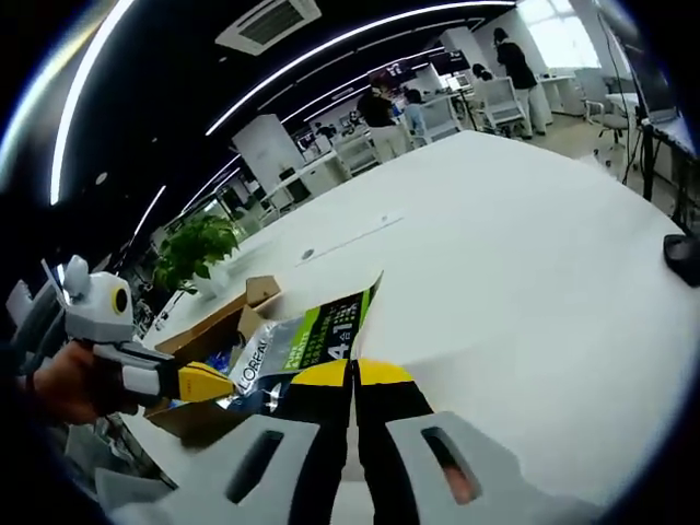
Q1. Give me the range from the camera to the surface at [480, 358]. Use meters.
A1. 0.182

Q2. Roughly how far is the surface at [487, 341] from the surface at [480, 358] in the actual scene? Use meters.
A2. 0.019

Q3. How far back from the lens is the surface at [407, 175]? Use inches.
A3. 27.2

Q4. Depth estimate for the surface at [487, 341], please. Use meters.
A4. 0.190

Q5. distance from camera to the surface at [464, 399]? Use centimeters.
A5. 15.9

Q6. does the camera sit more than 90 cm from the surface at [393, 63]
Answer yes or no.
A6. Yes

